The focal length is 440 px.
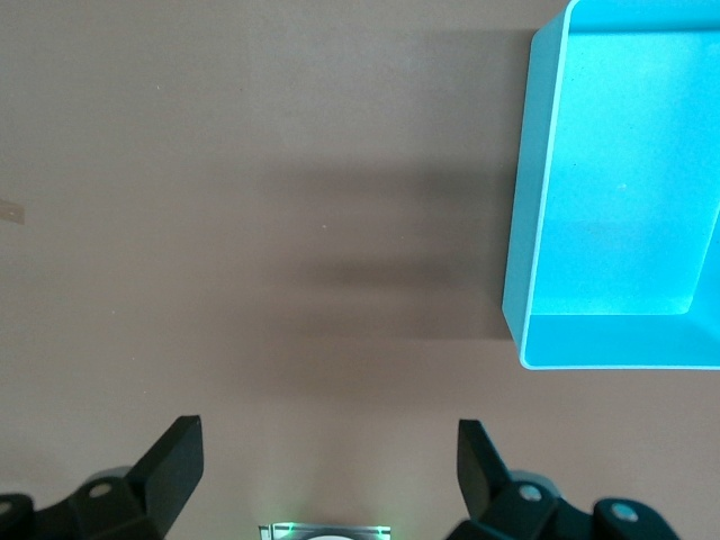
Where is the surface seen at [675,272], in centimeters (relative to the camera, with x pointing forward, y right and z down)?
(49.1, 35.6, 0.1)

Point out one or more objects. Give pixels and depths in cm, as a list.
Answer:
- box (619, 203): 46.6 cm

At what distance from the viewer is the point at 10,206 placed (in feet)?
1.574

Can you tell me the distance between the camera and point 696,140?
44.4 centimetres

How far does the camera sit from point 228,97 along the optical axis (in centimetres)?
43.7

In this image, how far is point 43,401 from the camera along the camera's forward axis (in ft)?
1.866

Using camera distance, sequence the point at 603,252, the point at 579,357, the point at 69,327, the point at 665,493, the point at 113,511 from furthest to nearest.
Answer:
1. the point at 665,493
2. the point at 69,327
3. the point at 603,252
4. the point at 579,357
5. the point at 113,511

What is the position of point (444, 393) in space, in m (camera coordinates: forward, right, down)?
(0.552, 0.104, 0.154)

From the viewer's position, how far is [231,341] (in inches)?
20.95

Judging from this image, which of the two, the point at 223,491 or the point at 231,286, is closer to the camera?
the point at 231,286

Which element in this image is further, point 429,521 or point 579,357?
point 429,521

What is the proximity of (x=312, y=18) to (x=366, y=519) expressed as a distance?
64.1 cm

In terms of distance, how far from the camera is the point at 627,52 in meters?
0.417

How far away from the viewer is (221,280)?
50.5 centimetres

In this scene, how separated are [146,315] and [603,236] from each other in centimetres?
53.7

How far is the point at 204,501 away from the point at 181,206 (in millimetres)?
430

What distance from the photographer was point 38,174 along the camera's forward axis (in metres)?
0.467

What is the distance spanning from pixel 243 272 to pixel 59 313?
238 mm
